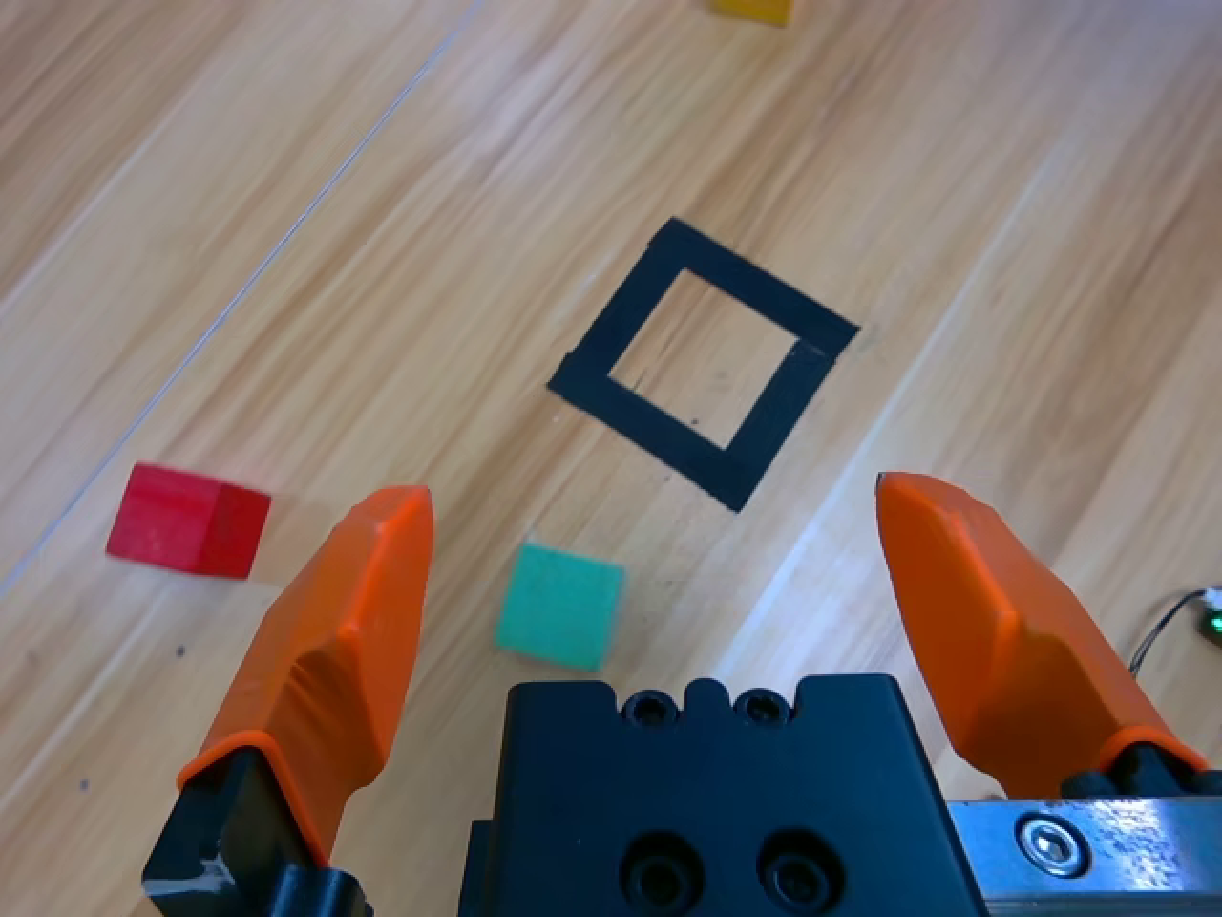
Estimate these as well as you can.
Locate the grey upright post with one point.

I can't find the grey upright post in this picture.

